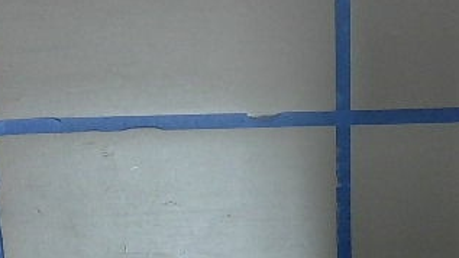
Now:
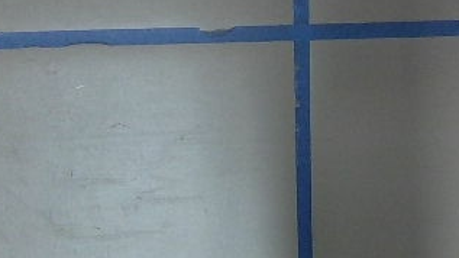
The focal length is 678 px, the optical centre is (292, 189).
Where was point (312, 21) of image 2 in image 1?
[353, 107]
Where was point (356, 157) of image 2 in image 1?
[395, 235]
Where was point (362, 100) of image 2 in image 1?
[401, 181]
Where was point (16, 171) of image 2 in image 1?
[74, 245]
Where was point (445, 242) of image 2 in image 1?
out of view
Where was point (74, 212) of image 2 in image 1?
out of view
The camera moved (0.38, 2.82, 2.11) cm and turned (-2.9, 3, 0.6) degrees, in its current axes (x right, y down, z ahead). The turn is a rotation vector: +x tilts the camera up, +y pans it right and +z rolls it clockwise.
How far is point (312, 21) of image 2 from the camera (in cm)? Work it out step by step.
Same point in image 1: (353, 107)
Lens distortion: small
Corrected for the turn = (353, 107) rotated by (2.9, -3, -0.6) degrees = (317, 72)
Shift in y = 72 - 21 = 51 px
Pixels from centre = 72 - 189 = -117 px
Depth = (focal length * move down - pixels from centre * move ahead) / shift = (678 * 2.82 - (-117) * 2.11) / 51 = (1911.96 - (-246.87)) / 51 = 2158.83 / 51 = 42.3 cm
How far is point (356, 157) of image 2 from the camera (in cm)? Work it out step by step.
Same point in image 1: (395, 235)
Lens distortion: small
Corrected for the turn = (395, 235) rotated by (2.9, -3, -0.6) degrees = (359, 200)
Shift in y = 200 - 157 = 43 px
Pixels from centre = 200 - 189 = 11 px
Depth = (focal length * move down - pixels from centre * move ahead) / shift = (678 * 2.82 - 11 * 2.11) / 43 = (1911.96 - 23.21) / 43 = 1888.75 / 43 = 43.9 cm
